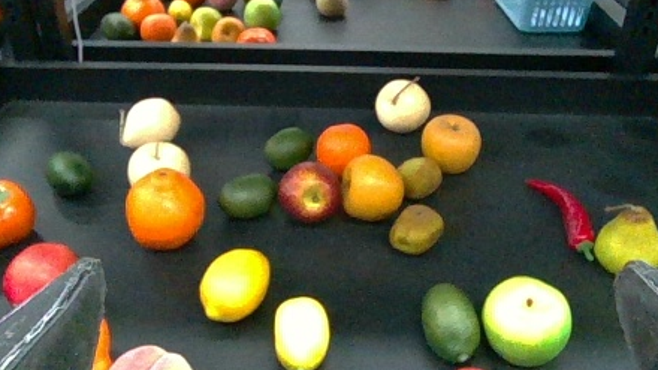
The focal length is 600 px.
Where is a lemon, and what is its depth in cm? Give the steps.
Location: (235, 283)
Edges: (234, 249), (234, 321)
Apparent size = 321 - 249 = 72 px
Actual size ~ 7.6 cm
Depth = focal length * actual size / apparent size = 600 * 7.6 / 72 = 63.3 cm
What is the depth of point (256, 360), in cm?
59.9
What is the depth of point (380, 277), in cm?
69.6
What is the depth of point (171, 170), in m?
0.743
